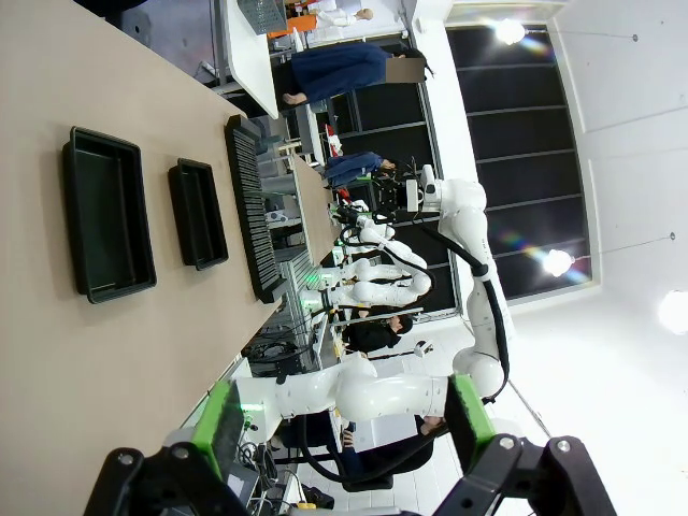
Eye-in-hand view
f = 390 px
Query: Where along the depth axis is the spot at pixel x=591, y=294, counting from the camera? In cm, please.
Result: About 527 centimetres.
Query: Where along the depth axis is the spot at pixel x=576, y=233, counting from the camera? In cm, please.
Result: About 550 centimetres.
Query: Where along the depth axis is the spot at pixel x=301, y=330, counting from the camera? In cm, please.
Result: About 204 centimetres.
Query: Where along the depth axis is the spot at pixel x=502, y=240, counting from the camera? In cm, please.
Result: About 559 centimetres.
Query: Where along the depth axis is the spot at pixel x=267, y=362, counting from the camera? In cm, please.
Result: About 220 centimetres.
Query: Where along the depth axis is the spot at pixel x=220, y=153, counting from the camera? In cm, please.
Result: About 85 centimetres.
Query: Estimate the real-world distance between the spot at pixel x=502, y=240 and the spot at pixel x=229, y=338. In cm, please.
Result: I'd say 555 centimetres.
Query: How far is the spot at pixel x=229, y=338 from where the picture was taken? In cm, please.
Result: I'd say 74 centimetres.
